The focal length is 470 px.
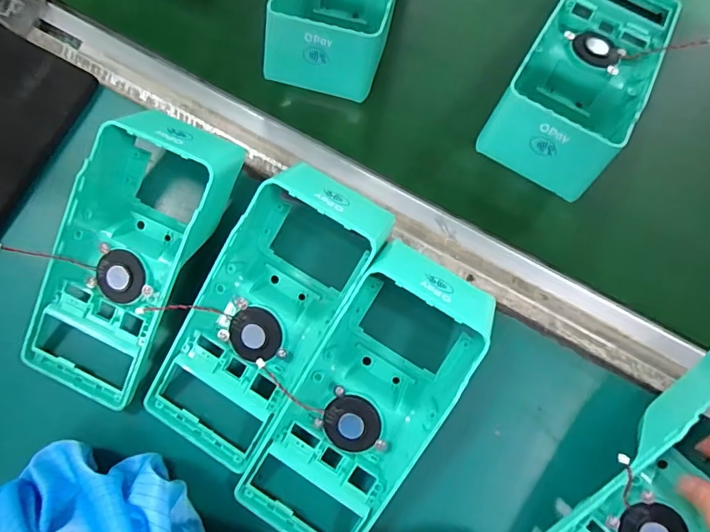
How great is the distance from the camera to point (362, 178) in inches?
13.67

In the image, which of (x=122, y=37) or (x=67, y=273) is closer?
(x=67, y=273)

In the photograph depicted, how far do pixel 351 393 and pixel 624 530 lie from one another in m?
0.180

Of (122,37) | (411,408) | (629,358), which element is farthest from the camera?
(122,37)

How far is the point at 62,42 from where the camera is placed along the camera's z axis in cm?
36.8

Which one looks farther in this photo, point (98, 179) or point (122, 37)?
point (122, 37)

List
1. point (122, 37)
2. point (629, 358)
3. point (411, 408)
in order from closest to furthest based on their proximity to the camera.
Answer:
point (411, 408) < point (629, 358) < point (122, 37)

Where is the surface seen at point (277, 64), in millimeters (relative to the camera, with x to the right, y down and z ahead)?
(-55, -143, 331)

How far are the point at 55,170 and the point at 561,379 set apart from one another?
383mm

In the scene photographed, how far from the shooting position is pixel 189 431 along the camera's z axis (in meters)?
0.308

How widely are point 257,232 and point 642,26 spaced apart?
0.317 metres

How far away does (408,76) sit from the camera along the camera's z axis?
356 millimetres

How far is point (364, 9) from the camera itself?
360 mm

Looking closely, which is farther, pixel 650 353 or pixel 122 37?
pixel 122 37

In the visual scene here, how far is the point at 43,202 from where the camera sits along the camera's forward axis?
339mm

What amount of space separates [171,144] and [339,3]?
179 mm

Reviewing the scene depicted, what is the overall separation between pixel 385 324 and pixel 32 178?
275 mm

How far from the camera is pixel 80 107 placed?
13.59 inches

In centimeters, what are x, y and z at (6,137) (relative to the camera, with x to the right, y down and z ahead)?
(-25.7, -9.5, 33.6)

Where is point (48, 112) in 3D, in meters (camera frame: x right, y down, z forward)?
(-0.228, -0.115, 0.341)

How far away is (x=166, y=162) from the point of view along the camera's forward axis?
34.3cm

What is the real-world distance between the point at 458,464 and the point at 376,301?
11.6 cm

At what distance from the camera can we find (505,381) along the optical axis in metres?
0.317
